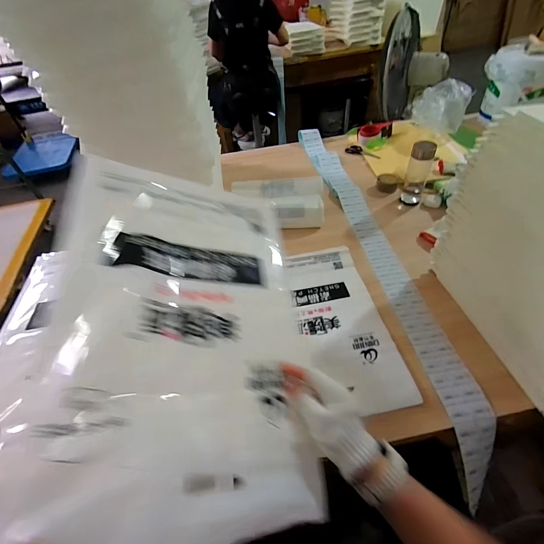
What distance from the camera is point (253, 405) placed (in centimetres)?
33.1

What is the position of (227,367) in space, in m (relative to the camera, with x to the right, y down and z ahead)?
(-0.050, 0.109, 0.343)

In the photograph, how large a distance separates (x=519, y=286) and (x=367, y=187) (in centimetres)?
60.8

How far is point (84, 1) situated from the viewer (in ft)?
1.81

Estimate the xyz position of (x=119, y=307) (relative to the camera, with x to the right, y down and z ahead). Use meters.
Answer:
(-0.156, 0.037, 0.309)

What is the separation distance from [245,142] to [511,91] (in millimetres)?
1841

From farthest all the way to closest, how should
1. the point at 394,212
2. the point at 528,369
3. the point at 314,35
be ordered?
the point at 314,35 → the point at 394,212 → the point at 528,369

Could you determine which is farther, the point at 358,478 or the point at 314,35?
the point at 314,35

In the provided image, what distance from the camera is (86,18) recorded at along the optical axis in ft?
1.87

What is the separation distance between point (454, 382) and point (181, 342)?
53.3 cm

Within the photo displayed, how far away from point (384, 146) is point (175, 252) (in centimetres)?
108.7

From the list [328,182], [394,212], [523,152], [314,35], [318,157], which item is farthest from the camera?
[314,35]

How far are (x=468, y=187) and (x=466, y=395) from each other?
15.65 inches

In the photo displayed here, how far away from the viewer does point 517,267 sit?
1.676 ft

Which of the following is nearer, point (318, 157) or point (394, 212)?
point (394, 212)

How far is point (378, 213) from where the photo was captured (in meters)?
0.97

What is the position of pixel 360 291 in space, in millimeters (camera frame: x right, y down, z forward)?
(219, 48, 740)

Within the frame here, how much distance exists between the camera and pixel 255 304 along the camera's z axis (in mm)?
406

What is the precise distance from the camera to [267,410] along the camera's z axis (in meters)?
0.34

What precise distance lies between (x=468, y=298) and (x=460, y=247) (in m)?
0.11

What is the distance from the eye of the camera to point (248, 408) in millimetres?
325

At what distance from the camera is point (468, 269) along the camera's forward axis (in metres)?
0.63
